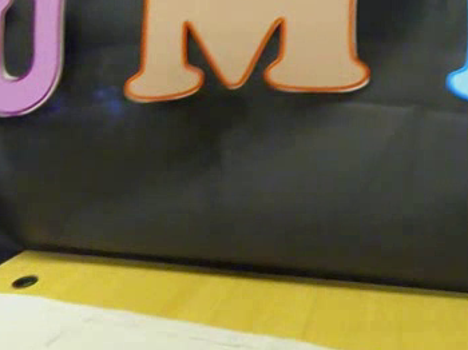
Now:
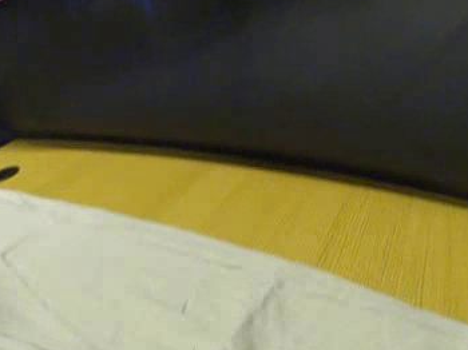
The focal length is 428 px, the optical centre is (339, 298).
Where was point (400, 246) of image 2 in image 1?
[359, 324]
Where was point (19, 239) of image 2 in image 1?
[58, 330]
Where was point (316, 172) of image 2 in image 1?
[288, 277]
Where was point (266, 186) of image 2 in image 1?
[251, 289]
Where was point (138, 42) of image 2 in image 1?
[142, 173]
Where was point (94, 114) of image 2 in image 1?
[104, 232]
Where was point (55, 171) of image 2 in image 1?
[73, 281]
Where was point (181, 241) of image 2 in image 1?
[194, 330]
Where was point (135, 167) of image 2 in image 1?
[143, 277]
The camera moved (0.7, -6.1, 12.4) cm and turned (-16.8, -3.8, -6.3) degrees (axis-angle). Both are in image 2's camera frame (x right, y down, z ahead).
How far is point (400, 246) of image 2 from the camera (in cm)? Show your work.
In image 1: (359, 324)
Lens distortion: too large to triangulate
Estimated depth ≈ 43.0 cm
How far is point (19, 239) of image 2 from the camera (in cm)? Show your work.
In image 1: (58, 330)
Lens distortion: too large to triangulate
Estimated depth ≈ 34.7 cm
